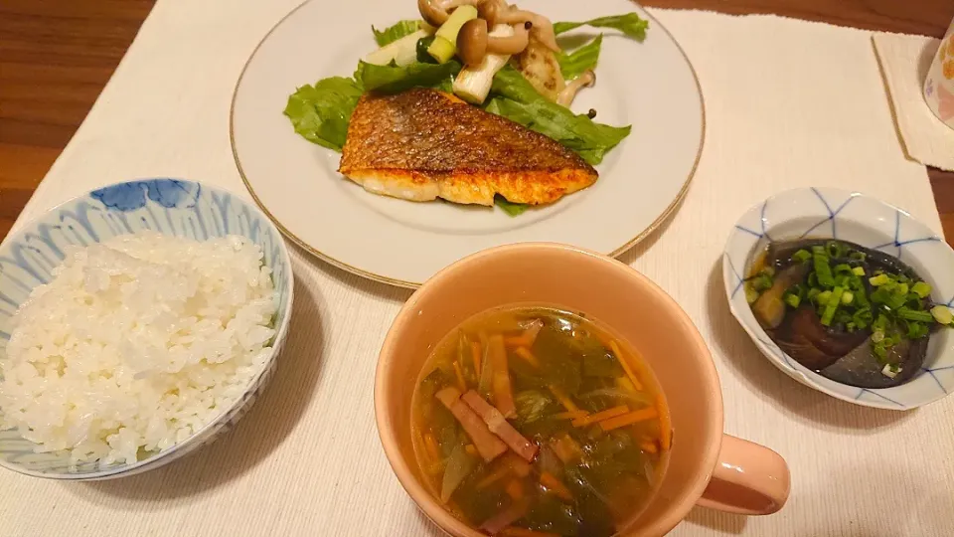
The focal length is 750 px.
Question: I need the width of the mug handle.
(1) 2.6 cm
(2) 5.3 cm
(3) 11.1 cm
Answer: (1) 2.6 cm

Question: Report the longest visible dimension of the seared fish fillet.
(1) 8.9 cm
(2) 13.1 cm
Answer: (2) 13.1 cm

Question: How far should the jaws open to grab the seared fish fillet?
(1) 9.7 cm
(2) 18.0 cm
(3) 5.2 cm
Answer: (3) 5.2 cm

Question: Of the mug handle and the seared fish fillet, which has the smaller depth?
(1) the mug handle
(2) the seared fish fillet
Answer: (1) the mug handle

